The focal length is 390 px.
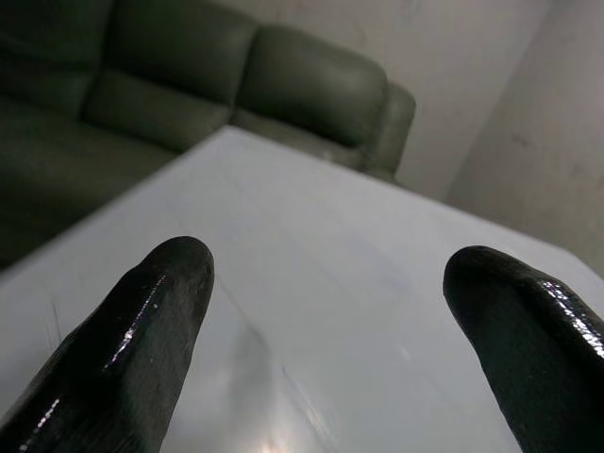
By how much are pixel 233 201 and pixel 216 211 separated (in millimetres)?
40

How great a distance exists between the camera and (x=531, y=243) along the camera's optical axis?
29.24 inches

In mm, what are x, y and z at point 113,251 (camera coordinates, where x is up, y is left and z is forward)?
(-22, 145, 285)

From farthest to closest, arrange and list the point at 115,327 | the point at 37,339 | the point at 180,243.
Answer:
the point at 37,339 > the point at 180,243 > the point at 115,327

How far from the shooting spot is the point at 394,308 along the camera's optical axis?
14.15 inches

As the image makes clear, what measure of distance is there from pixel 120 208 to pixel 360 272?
240mm

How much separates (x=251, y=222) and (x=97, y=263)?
0.562 ft

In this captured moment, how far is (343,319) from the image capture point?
1.031 ft

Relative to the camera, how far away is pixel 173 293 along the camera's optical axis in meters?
0.073

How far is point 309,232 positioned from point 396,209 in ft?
0.948

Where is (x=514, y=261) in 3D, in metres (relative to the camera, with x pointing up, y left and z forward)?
(-0.009, -0.046, 0.084)

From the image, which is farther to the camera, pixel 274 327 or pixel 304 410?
pixel 274 327

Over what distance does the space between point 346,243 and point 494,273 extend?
0.370 m

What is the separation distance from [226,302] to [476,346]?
21.8cm

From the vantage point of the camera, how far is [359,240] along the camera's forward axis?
472 mm

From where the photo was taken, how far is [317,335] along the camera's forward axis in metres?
0.285

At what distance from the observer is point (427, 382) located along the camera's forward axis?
0.920 ft

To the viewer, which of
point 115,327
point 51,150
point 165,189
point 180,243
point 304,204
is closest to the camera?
point 115,327

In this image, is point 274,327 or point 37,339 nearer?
point 37,339

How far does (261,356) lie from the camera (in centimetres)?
24.6

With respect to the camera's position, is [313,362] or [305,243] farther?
[305,243]

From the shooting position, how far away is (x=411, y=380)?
0.276 m

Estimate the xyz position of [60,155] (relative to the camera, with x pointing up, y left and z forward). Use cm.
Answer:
(16.9, 62.6, 96.8)
